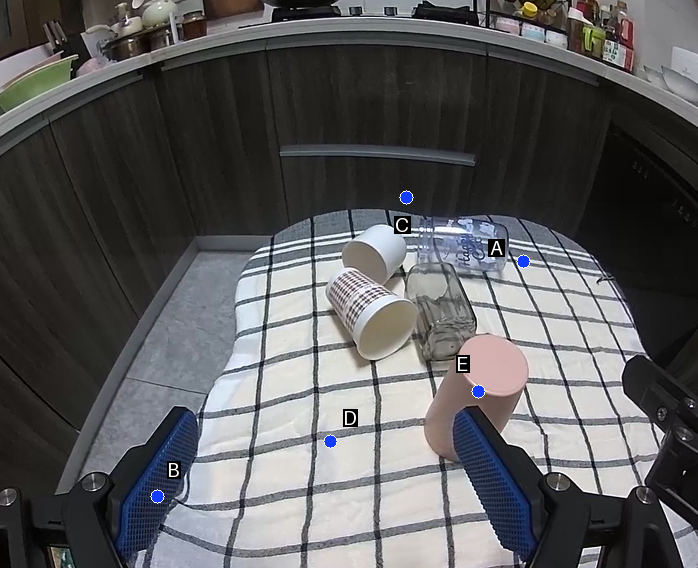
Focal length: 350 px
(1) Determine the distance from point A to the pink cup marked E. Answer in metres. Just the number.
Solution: 0.346
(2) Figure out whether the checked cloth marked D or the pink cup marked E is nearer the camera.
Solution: pink cup
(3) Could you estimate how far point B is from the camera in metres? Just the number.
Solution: 0.066
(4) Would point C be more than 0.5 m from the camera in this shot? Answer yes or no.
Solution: Yes
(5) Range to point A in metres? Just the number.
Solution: 0.498
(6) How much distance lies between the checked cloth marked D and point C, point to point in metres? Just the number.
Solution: 0.911
